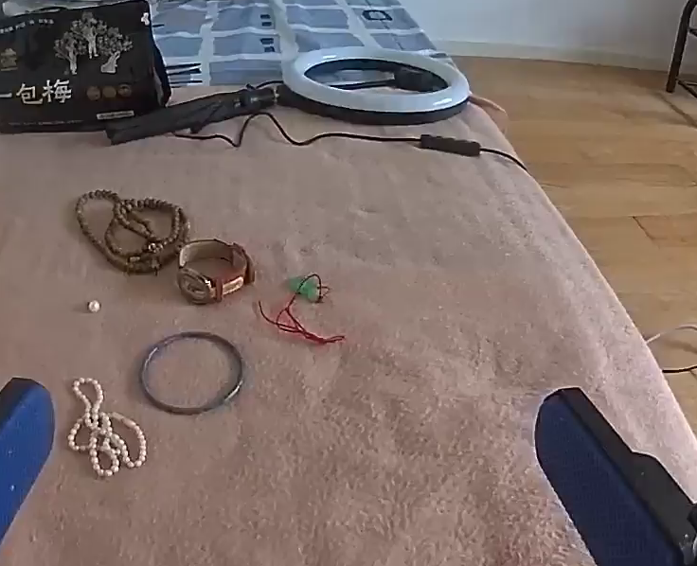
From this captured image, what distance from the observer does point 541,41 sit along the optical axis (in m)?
1.855

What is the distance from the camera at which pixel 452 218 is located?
532 millimetres

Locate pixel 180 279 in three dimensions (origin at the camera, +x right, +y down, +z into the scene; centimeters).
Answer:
(-12.7, -0.1, 43.1)

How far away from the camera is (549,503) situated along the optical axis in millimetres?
315

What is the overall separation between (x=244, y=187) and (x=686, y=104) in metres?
1.781

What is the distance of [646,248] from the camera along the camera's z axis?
107.3cm

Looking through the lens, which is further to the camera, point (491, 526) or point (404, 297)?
point (404, 297)

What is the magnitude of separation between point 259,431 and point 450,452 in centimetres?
11.7

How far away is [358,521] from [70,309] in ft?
0.872

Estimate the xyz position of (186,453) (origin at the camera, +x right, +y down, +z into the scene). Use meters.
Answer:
(-0.095, 0.105, 0.331)

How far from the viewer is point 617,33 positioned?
1.848 metres

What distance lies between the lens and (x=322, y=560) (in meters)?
0.288

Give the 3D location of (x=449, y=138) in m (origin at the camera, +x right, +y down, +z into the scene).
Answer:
(0.120, -0.166, 0.662)

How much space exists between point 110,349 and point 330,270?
18.3 centimetres

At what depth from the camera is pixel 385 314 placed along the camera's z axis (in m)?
0.433

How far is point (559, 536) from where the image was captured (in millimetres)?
300

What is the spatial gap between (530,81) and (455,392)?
1596 millimetres

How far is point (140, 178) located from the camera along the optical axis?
0.562 m

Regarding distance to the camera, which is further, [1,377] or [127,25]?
[127,25]

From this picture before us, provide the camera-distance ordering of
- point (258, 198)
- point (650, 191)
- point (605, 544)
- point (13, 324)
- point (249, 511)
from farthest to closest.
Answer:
point (650, 191), point (258, 198), point (13, 324), point (249, 511), point (605, 544)

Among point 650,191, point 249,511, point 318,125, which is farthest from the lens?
point 650,191

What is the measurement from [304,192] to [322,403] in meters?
0.249
